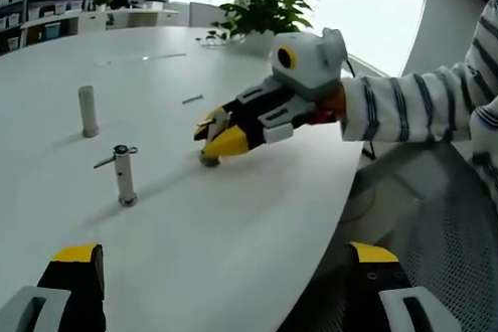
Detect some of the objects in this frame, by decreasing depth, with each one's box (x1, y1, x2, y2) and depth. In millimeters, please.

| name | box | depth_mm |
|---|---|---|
| white storage bin | [70, 0, 84, 12] | 2910 |
| white cylinder | [78, 86, 99, 138] | 207 |

